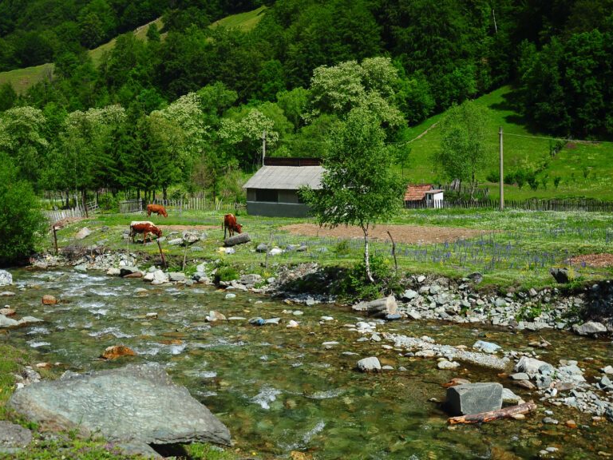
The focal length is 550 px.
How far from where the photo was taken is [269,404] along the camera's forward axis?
1505cm

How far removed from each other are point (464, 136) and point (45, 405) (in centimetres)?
6547

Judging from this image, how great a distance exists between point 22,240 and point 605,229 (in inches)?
1661

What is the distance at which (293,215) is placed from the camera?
195 feet

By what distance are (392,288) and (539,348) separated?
8.48 metres

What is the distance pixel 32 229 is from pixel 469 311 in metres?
31.5

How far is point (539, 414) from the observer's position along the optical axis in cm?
1453

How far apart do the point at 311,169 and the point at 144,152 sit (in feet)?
70.9

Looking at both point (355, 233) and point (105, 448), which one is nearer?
point (105, 448)

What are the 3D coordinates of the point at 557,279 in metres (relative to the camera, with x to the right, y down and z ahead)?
(11.45, 2.24, 25.44)

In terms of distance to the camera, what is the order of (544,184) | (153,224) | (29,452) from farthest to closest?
(544,184) → (153,224) → (29,452)

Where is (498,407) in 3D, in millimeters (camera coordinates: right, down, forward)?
(5014, 4645, 14515)

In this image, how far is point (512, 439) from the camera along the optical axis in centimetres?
1316

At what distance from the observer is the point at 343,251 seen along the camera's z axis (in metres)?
34.6

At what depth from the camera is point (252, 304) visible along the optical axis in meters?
27.8

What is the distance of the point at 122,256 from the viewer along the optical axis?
4037 cm

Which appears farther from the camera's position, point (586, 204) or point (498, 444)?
point (586, 204)

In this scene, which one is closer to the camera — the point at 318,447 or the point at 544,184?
the point at 318,447

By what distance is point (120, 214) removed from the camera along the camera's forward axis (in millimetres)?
62161

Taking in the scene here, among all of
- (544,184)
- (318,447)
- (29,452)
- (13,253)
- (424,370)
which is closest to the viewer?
(29,452)

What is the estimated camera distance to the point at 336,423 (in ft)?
45.8

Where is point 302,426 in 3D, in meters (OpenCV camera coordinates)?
(-0.09, 4.92, 13.76)

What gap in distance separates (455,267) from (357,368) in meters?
12.9
